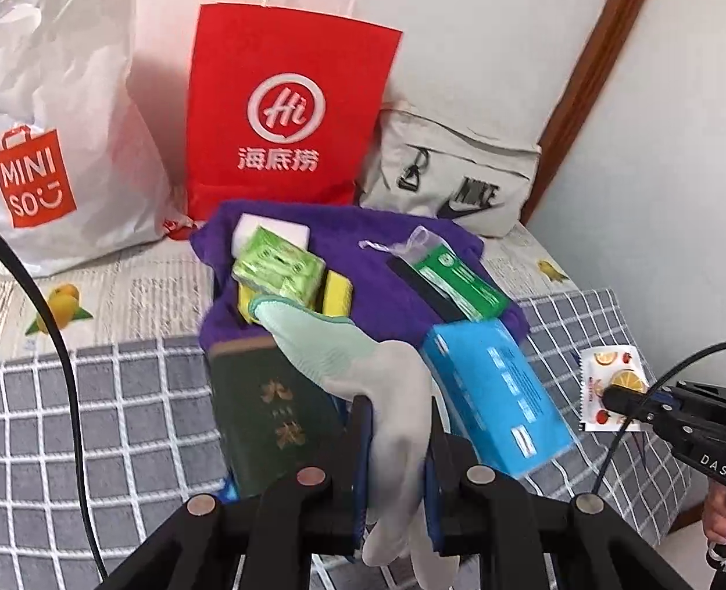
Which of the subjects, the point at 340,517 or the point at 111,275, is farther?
the point at 111,275

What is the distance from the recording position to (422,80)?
1.742 feet

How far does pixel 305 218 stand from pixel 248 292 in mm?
159

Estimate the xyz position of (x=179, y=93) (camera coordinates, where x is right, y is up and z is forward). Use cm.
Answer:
(-26.4, 28.8, 40.0)

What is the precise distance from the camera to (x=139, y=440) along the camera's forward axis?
22.3 cm

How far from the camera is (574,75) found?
1.924 ft

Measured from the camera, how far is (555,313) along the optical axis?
47.9cm

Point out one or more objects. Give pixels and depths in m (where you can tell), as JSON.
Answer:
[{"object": "dark green book", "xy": [265, 407], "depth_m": 0.220}, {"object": "mint-green cuff", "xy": [309, 335], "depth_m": 0.154}, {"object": "light blue packet", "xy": [497, 396], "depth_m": 0.281}, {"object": "checked blanket", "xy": [107, 428], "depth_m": 0.218}, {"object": "red paper bag", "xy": [288, 111], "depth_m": 0.362}, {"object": "white MINISO bag", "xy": [50, 134]}]

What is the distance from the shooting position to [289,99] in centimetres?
35.2

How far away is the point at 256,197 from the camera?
0.432 meters

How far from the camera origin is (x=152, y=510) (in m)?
0.192

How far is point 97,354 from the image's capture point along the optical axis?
24.4 cm

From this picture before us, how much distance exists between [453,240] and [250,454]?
0.400m

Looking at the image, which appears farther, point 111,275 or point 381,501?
point 111,275

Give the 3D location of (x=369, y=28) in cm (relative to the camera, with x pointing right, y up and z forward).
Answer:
(0.0, 29.6, 31.6)

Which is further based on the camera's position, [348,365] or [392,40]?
[392,40]

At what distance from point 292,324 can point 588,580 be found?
143 millimetres

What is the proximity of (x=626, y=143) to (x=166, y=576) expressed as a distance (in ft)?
2.861
